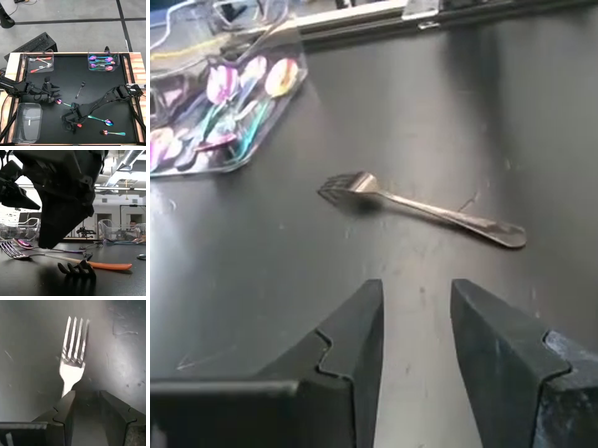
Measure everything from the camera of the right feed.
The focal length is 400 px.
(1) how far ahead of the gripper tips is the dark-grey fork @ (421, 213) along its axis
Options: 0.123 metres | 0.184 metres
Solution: 0.184 metres
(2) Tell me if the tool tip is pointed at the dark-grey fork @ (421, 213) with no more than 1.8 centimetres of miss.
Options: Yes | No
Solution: No
